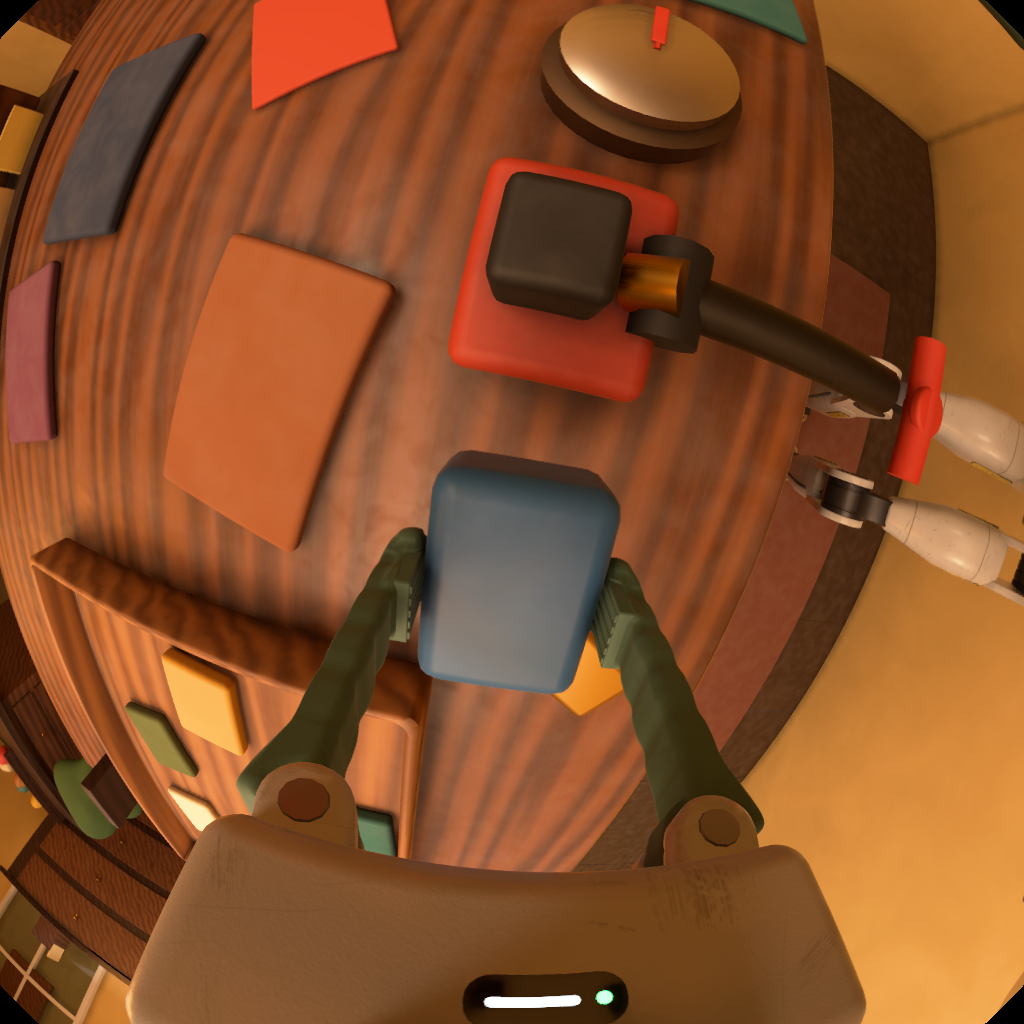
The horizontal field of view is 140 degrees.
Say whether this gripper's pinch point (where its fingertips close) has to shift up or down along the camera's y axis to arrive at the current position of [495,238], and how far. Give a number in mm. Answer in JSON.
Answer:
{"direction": "up", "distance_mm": 149}

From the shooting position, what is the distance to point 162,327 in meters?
0.282

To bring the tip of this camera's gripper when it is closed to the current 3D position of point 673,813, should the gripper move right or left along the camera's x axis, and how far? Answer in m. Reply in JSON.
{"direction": "right", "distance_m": 0.035}

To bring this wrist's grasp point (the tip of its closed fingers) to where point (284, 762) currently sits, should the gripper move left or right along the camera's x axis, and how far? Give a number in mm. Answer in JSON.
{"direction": "left", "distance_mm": 43}

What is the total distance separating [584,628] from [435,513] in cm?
7.2

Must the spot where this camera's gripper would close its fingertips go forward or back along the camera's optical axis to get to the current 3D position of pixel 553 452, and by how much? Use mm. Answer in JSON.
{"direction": "forward", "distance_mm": 145}

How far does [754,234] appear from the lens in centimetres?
25.6

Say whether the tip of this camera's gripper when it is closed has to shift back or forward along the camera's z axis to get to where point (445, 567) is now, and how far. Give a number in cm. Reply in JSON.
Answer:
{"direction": "back", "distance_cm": 2.6}

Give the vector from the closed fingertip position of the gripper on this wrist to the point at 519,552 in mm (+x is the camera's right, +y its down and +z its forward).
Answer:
(3, -15, -28)

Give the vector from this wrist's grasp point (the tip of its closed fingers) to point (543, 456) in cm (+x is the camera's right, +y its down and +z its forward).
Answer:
(2.5, -7.1, 14.6)

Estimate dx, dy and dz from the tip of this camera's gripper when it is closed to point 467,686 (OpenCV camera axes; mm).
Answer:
(-44, 145, 218)

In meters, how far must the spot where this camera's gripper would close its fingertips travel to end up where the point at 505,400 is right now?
0.175

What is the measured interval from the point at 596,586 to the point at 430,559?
6.2cm

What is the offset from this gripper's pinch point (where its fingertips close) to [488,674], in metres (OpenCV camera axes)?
(-0.009, 0.038, -0.011)

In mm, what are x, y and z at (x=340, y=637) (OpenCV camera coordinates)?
(-46, 33, 102)

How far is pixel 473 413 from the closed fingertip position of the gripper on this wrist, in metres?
0.174

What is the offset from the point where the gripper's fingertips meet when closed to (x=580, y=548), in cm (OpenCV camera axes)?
(2.4, -1.6, -2.9)

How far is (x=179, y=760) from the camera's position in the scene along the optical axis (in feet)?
1.437

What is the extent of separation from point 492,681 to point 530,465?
0.296 feet

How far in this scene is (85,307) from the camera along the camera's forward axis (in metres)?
0.266
